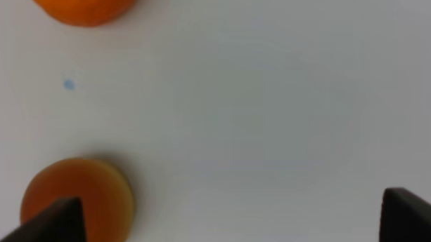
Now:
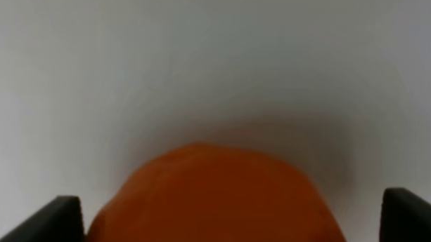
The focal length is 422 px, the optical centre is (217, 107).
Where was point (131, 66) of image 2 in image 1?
out of view
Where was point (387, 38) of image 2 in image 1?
out of view
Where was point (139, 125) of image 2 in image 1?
out of view
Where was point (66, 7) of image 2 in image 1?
out of view
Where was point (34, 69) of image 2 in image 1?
out of view
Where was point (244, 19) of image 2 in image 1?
out of view
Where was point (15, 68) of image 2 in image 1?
out of view
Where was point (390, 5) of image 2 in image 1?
out of view
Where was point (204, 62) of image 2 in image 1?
out of view
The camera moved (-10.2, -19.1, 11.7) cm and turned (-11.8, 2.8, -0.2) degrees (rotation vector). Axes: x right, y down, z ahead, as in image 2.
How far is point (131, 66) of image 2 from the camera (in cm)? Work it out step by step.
In image 1: out of view, so can't triangulate
Estimated depth ≈ 14.1 cm
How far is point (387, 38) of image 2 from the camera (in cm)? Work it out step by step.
In image 1: out of view, so can't triangulate
Estimated depth ≈ 13.9 cm
